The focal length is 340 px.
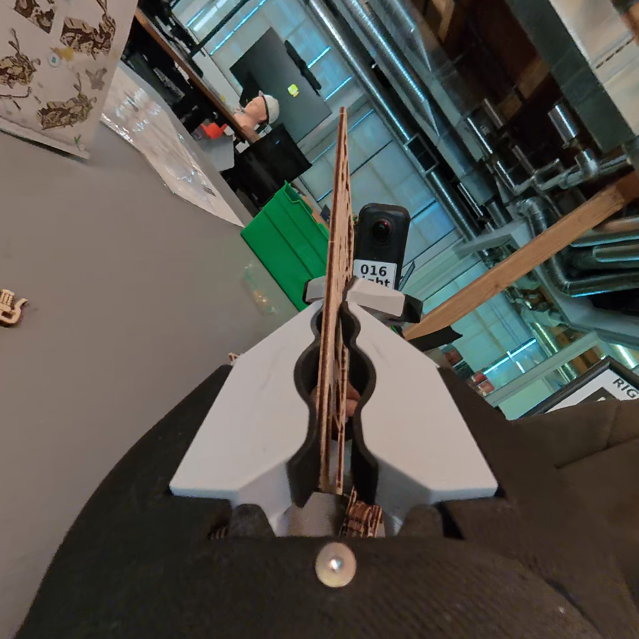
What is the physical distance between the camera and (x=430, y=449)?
7.0cm

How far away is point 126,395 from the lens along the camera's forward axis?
0.164 m

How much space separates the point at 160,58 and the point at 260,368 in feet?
8.894

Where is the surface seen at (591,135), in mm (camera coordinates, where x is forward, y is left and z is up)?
(2496, -2051, 1377)

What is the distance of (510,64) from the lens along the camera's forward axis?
3.432m

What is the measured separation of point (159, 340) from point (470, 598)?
8.10 inches

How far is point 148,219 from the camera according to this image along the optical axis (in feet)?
0.996

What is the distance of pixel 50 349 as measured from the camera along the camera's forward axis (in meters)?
0.149

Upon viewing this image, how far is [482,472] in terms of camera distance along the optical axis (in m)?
0.064

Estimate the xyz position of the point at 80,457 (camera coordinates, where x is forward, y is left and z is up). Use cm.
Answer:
(13.0, 8.8, -5.2)

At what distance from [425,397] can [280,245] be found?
0.457 meters

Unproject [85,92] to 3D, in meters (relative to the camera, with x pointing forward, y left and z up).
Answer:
(0.249, 0.158, 0.153)

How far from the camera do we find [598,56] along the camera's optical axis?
78.99 inches

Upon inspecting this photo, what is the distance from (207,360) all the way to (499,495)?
8.26 inches

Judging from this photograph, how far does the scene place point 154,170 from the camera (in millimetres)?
395

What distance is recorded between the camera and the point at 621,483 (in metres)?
0.268

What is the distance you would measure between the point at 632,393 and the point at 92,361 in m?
1.004
